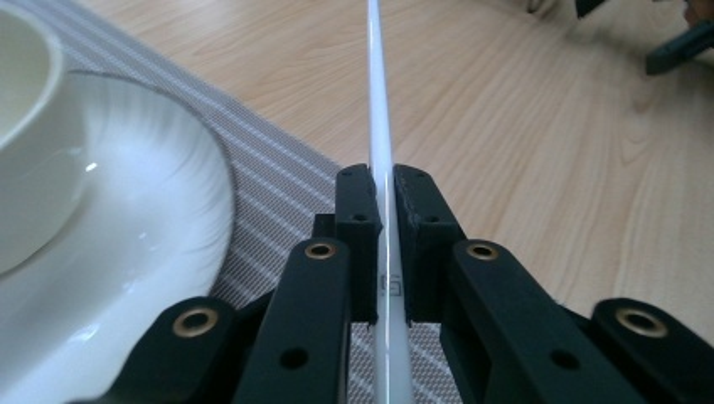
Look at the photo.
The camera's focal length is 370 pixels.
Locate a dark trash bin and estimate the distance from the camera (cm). Dark trash bin not found
Locate the white saucer and estimate the distance from the camera (cm). (152, 228), 17 centimeters
Is the point at (506, 53) in excess of 20 centimeters from the lens? Yes
Where in the image do you see the striped grey placemat, and how far from the camera (in cm)? (270, 159), 21 centimeters
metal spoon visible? No
Find the distance between the point at (352, 31) and the camera. Measure in cm. Round it. Number only. 30
